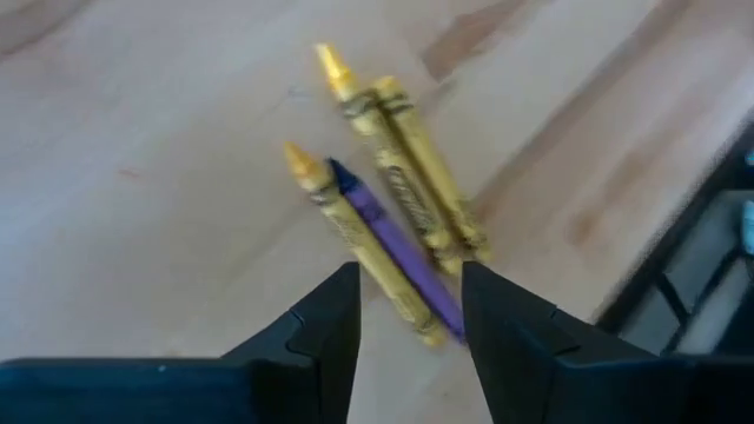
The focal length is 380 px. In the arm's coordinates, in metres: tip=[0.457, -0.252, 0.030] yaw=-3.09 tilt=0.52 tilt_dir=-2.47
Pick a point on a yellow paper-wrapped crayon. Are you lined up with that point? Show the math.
Yellow paper-wrapped crayon: pixel (357, 100)
Where the gripper would land: (376, 265)
Error right in the picture ≈ -0.007 m
Error up in the picture ≈ 0.055 m
Picture right, in the arm's axes = (cos(yaw), sin(yaw)) = (cos(-3.09), sin(-3.09)) = (-0.999, -0.052)
Picture up, in the arm's axes = (-sin(yaw), cos(yaw)) = (0.052, -0.999)
Move = error right × picture right + error up × picture up = -0.007 × (-0.999, -0.052) + 0.055 × (0.052, -0.999) = (0.010, -0.055) m
Goal = tip + move = (0.457, -0.252) + (0.010, -0.055) = (0.467, -0.307) m
Length of the move = √(0.010² + (-0.055)²) = 0.056 m
Lined up (within 0.02 m)? 0.056 ≥ 0.02, so no
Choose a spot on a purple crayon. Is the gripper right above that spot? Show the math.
Purple crayon: pixel (404, 253)
Where the gripper would land: (376, 265)
Error right in the picture ≈ 0.010 m
Error up in the picture ≈ 0.003 m
Picture right, in the arm's axes = (cos(yaw), sin(yaw)) = (cos(-3.09), sin(-3.09)) = (-0.999, -0.052)
Picture up, in the arm's axes = (-sin(yaw), cos(yaw)) = (0.052, -0.999)
Move = error right × picture right + error up × picture up = 0.010 × (-0.999, -0.052) + 0.003 × (0.052, -0.999) = (-0.010, -0.004) m
Goal = tip + move = (0.457, -0.252) + (-0.010, -0.004) = (0.447, -0.256) m
Length of the move = √((-0.010)² + (-0.004)²) = 0.011 m
Lined up (within 0.02 m)? 0.011 < 0.02, so yes
